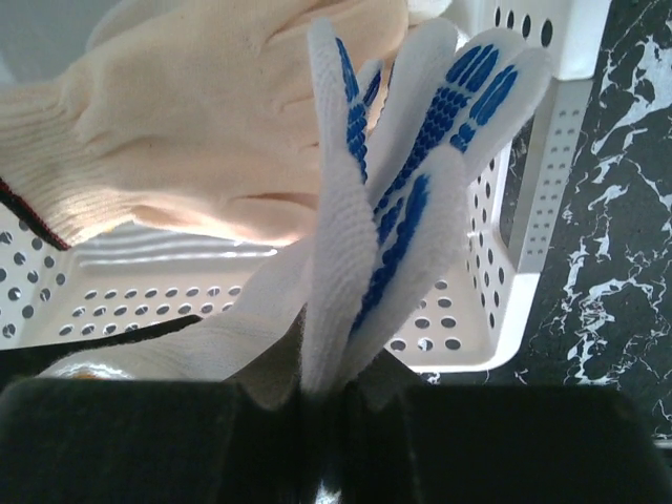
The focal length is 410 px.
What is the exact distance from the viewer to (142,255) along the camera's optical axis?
28.6 cm

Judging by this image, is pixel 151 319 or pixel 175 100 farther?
pixel 151 319

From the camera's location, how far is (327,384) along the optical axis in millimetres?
79

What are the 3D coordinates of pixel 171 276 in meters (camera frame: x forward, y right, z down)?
(0.289, -0.116, 0.014)

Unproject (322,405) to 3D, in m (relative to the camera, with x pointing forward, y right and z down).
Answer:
(0.079, -0.003, 0.029)

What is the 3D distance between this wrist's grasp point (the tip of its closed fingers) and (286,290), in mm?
24

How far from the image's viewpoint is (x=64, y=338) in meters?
0.246

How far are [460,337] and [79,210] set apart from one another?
216mm

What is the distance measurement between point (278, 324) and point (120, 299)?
0.171m

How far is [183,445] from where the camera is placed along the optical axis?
3.0 centimetres

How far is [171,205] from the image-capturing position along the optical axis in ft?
0.725

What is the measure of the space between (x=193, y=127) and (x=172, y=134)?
0.011 metres

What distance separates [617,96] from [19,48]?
0.309 metres

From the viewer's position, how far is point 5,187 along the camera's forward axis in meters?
0.192

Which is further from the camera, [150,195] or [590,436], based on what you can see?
[150,195]

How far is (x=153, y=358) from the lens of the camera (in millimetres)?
139

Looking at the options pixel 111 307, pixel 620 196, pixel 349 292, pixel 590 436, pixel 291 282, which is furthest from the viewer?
pixel 111 307

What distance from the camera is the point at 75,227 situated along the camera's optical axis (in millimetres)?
218

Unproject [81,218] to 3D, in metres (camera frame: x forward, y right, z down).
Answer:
(0.217, -0.136, -0.020)

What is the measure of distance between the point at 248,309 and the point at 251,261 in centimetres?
13.0

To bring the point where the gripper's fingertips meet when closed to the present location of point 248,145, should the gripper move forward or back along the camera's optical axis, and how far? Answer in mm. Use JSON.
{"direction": "forward", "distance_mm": 53}

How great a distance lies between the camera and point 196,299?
0.889ft

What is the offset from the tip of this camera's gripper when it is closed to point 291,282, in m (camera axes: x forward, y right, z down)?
(0.017, -0.016, -0.009)

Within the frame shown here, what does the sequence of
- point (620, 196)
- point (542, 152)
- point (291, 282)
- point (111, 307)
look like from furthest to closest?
point (111, 307)
point (620, 196)
point (291, 282)
point (542, 152)

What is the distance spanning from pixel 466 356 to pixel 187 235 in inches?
7.46

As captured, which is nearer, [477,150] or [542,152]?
[477,150]

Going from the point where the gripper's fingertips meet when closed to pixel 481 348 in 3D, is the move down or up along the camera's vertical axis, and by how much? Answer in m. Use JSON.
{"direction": "down", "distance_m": 0.029}
